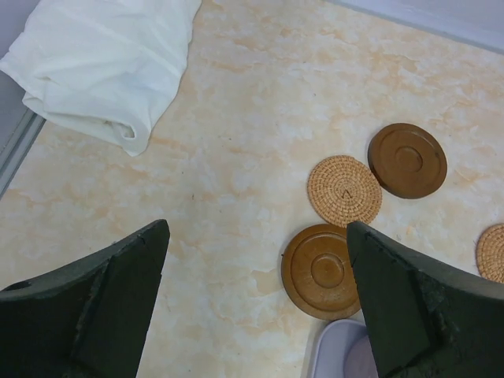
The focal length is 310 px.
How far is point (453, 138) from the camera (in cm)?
44.7
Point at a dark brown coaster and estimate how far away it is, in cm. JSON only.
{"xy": [406, 159], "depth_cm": 41.9}
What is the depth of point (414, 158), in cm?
42.1
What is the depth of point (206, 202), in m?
0.38
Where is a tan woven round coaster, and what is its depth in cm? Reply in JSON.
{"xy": [491, 244], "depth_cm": 39.6}
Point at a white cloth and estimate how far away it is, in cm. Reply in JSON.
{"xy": [98, 64], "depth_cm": 39.6}
